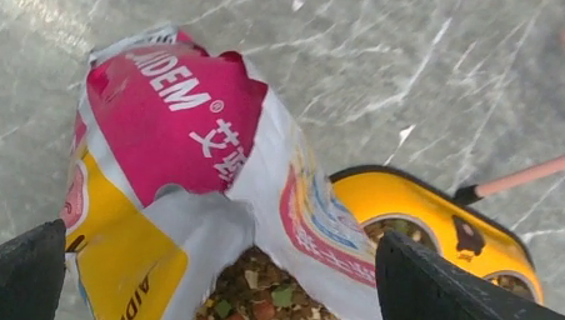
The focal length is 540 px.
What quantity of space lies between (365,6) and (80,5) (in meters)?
0.260

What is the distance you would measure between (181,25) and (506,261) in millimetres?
428

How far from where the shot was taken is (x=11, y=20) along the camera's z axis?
397 millimetres

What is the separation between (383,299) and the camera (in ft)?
0.458

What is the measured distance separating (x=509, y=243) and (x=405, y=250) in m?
0.574

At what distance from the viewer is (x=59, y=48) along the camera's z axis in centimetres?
41.4

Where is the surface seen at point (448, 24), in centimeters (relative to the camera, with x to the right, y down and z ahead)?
(16.7, -13.7, 56.2)

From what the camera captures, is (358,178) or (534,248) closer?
(358,178)

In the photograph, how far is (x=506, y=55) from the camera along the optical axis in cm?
60.2

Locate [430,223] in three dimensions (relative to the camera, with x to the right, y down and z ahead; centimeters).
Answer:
(14.6, 6.3, 54.8)

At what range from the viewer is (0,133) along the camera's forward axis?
0.408 m

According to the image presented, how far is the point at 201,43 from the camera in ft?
1.510

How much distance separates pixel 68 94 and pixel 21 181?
80 millimetres

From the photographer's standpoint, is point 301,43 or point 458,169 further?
point 458,169

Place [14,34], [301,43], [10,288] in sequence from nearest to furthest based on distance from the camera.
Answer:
1. [10,288]
2. [14,34]
3. [301,43]

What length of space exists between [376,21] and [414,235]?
21.6 cm

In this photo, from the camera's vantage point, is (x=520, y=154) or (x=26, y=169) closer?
(x=26, y=169)

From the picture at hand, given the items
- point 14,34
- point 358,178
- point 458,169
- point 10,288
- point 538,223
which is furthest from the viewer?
point 538,223

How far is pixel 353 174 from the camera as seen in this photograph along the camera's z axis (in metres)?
0.546

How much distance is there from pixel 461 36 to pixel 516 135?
0.462 ft

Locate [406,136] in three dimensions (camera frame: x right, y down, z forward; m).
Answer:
(0.127, -0.024, 0.569)

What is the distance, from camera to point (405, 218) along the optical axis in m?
0.532

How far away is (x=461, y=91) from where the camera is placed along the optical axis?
586mm
